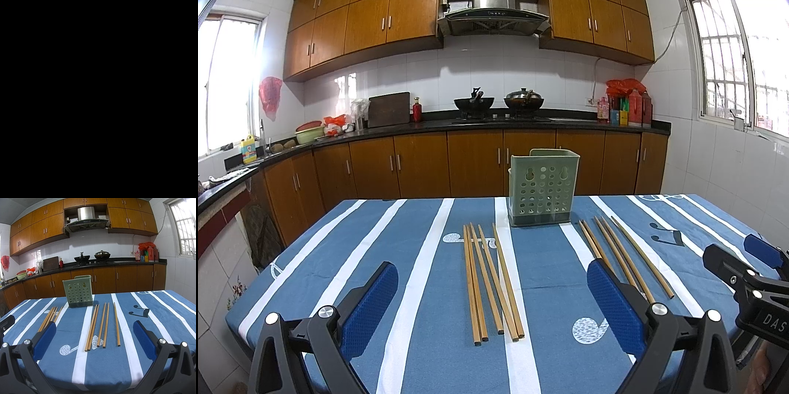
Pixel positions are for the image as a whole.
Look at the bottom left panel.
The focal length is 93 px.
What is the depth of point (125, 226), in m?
1.367
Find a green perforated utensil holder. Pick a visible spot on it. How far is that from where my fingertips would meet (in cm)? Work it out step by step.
Where the fingertips would meet: at (95, 321), depth ~ 12.9 cm
Green perforated utensil holder: at (79, 291), depth ~ 43.3 cm
Forward = object depth - fingertip depth = 43.3 - 12.9 = 30.4 cm
Right of the fingertips ~ -7.7 cm
Down from the fingertips ~ -5.8 cm
Total distance = sqrt(forward**2 + right**2 + down**2) = sqrt(30.4**2 + (-7.7)**2 + (-5.8)**2) = 31.9 cm
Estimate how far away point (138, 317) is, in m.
0.325
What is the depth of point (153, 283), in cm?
158.4
